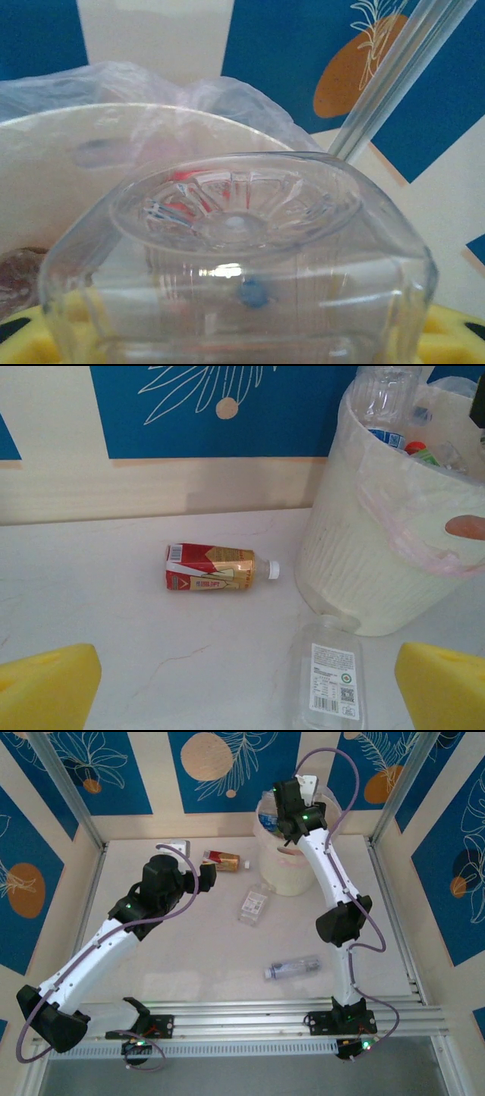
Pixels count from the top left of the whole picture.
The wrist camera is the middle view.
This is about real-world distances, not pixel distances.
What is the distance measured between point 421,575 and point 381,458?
13.8 cm

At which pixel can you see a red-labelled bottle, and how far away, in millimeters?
(216, 568), 452 millimeters

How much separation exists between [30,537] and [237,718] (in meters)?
0.451

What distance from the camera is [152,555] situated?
524 millimetres

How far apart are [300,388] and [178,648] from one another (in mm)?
442

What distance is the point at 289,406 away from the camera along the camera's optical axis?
0.493 metres

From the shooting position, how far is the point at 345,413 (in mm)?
320

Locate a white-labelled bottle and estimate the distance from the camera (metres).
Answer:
(330, 677), 0.376 metres

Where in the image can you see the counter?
(114, 617)

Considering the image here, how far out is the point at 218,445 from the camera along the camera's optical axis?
0.515 m

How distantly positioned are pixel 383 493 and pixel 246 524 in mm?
342

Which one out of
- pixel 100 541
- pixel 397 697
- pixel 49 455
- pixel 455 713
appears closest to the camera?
pixel 455 713

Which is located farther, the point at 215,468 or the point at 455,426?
the point at 215,468

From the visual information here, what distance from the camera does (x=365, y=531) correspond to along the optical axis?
33.9 centimetres

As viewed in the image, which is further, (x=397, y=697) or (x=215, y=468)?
(x=215, y=468)

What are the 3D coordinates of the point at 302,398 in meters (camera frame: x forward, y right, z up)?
(0.488, 0.097, 0.245)

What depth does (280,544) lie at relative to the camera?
1.929 feet

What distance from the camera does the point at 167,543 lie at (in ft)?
1.803

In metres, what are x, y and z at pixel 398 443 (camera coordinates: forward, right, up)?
(0.312, 0.164, 0.110)

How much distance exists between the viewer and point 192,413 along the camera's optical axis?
0.463 m
